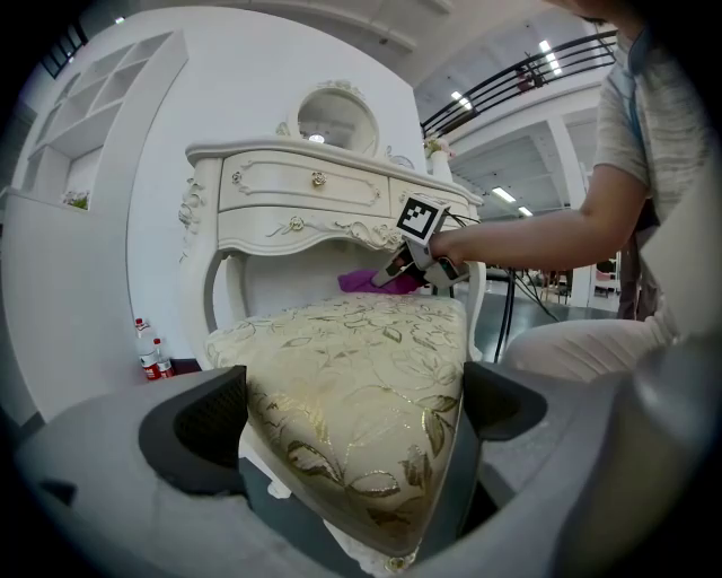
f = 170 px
What's the depth to the spot at (258,320)?
A. 10.7 centimeters B. 18.1 centimeters

B

So how far is the spot at (275,167) from the spot at (258,320)?
A. 29.6 centimeters B. 15.0 centimeters

A

Can you tell how far the spot at (275,167) is from the camera?
A. 27.7 centimeters B. 13.2 centimeters C. 19.1 centimeters D. 40.0 centimeters

A

Tell me the distance from the viewpoint to the spot at (420,276).
A. 17.3 centimeters B. 33.6 centimeters C. 65.3 centimeters

B

Tell me the distance between the camera and the spot at (202,315).
A. 47.9 centimeters B. 25.7 centimeters C. 13.8 centimeters D. 7.4 centimeters

B

In this picture, how far from the camera is the spot at (487,201)?
A. 393.8 centimeters B. 862.0 centimeters

A

